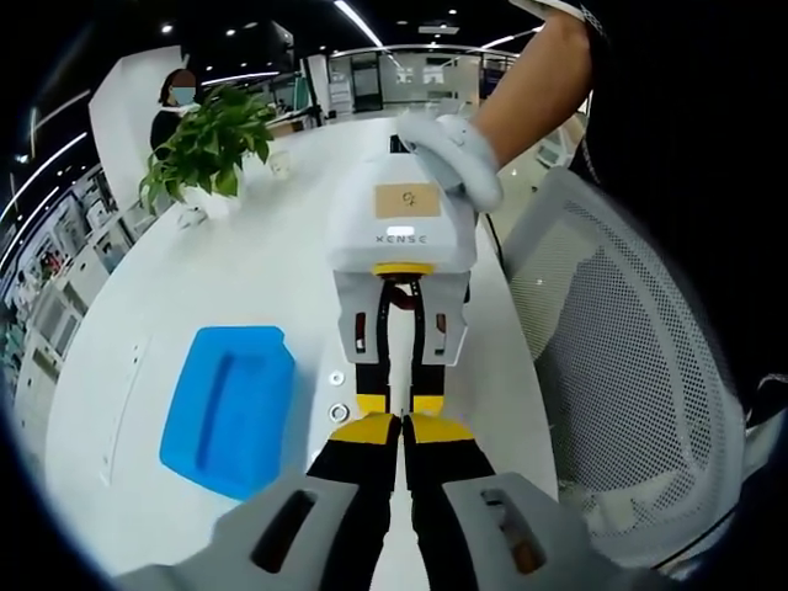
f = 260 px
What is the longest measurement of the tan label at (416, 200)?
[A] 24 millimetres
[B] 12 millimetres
[A] 24 millimetres
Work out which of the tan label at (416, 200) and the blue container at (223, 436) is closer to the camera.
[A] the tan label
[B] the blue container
[A] the tan label
